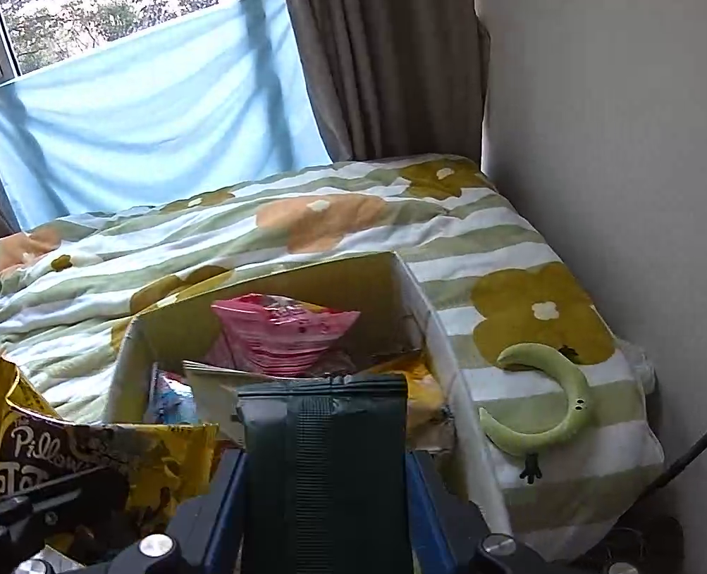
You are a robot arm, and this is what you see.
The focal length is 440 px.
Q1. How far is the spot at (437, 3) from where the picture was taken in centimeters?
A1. The spot at (437, 3) has a depth from the camera of 111.5 cm.

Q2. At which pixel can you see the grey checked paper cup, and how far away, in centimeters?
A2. I don't see a grey checked paper cup.

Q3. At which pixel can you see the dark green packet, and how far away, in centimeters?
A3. (326, 522), 9.7 cm

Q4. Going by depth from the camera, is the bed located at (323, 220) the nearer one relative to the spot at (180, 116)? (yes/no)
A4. Yes

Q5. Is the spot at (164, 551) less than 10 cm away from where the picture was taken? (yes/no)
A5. Yes

